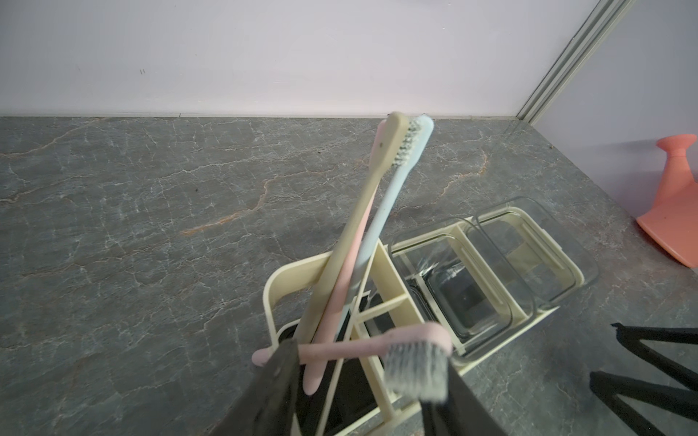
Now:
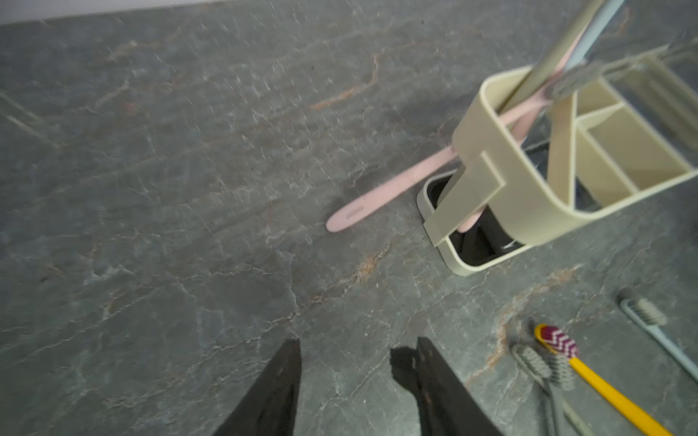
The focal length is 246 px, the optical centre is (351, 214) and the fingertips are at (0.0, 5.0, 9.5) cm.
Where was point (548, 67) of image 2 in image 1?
[342, 253]
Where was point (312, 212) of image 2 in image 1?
[137, 370]
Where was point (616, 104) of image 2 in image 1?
[401, 295]
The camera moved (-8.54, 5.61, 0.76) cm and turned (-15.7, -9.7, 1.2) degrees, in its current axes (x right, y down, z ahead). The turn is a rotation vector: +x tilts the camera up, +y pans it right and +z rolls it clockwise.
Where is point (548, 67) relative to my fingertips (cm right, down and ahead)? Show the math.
Match in image 1: (342, 253)
Lens distortion: small
With the camera's turn undone = (342, 253) rotated by (15.7, 9.7, -1.2) degrees = (384, 185)
Disparity in x = 384 - 548 = -164 px
Pixels from centre = 384 - 351 = 33 px
Depth = (focal length · move right - pixels from centre · move ahead) / disparity = (246 · (-8.54) - 33 · 0.76) / (-164) = (-2100.84 - 25.08) / (-164) = -2125.92 / (-164) = 13.0 cm
Right of the camera ≈ 10.4 cm
Down from the camera ≈ -7.3 cm
Offset = (right, down, depth) - fingertips = (10.4, -7.3, 13.0) - (0.0, 5.0, 9.5) = (10.4, -12.3, 3.5) cm
If I closed now, would that point be between the fingertips? no
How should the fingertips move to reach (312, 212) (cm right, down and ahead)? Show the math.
Match in image 1: (137, 370)
Lens distortion: small
With the camera's turn undone = (137, 370) rotated by (15.7, 9.7, -1.2) degrees = (221, 280)
Disparity in x = 221 - 312 = -91 px
Pixels from centre = 221 - 351 = -130 px
Depth = (focal length · move right - pixels from centre · move ahead) / disparity = (246 · (-8.54) - (-130) · 0.76) / (-91) = (-2100.84 - (-98.8)) / (-91) = -2002.04 / (-91) = 22.0 cm
Right of the camera = (x - centre x) · depth / focal length = (312 - 351) · 22.0 / 246 = -3.5 cm
Down from the camera = (y - centre y) · depth / focal length = (212 - 214) · 22.0 / 246 = -0.2 cm
Offset = (right, down, depth) - fingertips = (-3.5, -0.2, 22.0) - (0.0, 5.0, 9.5) = (-3.5, -5.2, 12.5) cm
If I closed now, would that point be between the fingertips? no
